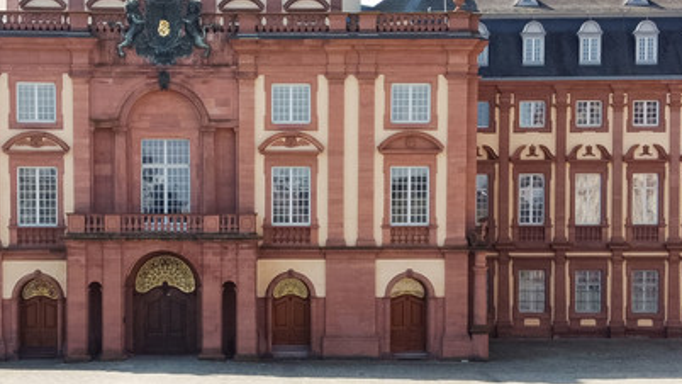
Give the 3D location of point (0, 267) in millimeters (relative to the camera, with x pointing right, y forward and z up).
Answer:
(-13130, 40818, -2931)

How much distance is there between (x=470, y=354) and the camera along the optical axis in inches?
1711

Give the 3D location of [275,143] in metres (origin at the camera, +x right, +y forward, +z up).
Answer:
(-2.57, 42.58, 1.89)

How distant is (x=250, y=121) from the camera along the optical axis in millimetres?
42306

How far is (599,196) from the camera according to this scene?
51.8 metres

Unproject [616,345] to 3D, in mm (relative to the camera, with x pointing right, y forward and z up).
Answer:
(11630, 48969, -6587)

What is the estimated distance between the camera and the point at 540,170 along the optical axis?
5143 centimetres

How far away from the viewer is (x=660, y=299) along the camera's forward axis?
2042 inches

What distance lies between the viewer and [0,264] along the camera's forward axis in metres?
40.8

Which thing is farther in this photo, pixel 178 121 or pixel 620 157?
pixel 620 157

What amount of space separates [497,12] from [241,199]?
16.6 m

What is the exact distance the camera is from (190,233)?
41133 mm

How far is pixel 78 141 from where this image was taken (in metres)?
41.3

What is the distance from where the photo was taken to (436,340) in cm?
4336

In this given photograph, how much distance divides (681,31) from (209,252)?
24.9 m

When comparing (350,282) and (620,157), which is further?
(620,157)

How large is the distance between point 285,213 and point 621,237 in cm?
1725

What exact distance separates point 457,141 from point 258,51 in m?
8.47

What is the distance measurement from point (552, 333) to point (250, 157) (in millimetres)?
17599

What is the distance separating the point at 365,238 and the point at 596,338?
45.7ft

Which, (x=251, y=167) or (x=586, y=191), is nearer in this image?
(x=251, y=167)
